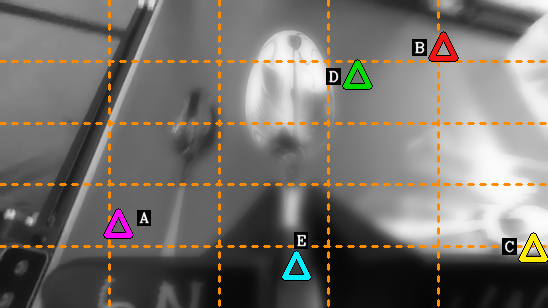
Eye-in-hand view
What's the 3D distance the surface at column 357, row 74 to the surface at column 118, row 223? Looks like 12.2 inches.
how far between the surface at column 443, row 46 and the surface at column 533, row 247 roughly 11.8 inches
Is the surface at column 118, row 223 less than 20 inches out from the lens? yes
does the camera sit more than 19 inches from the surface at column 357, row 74 no
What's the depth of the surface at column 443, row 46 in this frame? The surface at column 443, row 46 sits about 16.7 inches away.
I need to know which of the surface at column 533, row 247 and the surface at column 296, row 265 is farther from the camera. The surface at column 533, row 247 is further.
